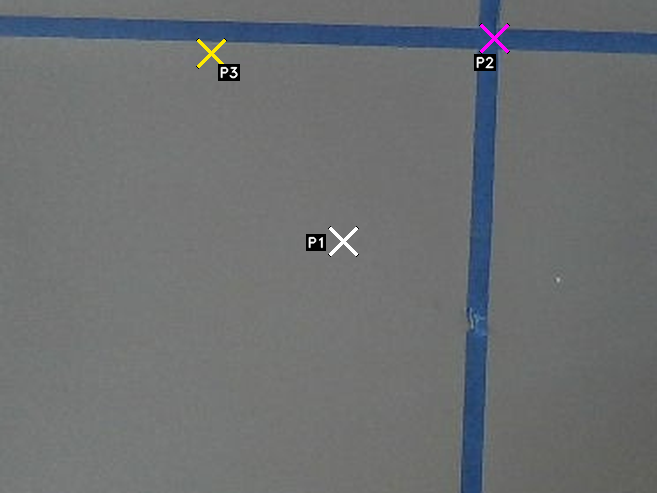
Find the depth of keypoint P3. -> 40.4 cm
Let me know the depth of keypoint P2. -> 39.4 cm
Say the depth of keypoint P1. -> 39.2 cm
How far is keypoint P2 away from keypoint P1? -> 12.0 cm
